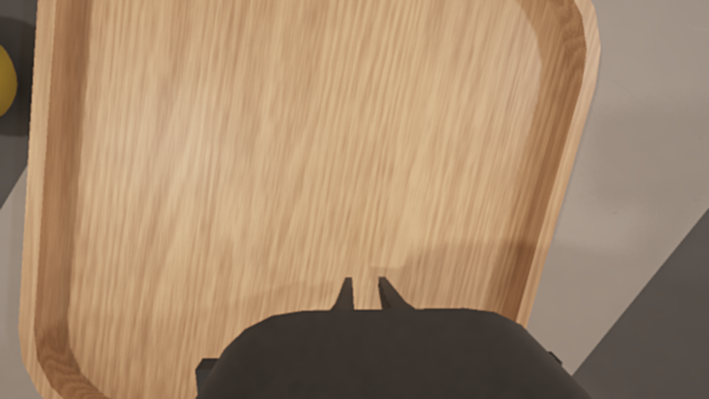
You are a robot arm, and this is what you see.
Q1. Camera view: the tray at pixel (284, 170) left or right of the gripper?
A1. Left.

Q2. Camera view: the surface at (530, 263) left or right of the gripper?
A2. Right.

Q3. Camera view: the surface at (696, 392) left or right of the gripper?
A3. Right.

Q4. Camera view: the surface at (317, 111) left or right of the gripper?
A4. Left.

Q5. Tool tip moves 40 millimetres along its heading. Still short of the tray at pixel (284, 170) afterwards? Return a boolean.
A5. False

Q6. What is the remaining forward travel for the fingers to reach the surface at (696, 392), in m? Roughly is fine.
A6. Roughly 0.04 metres.

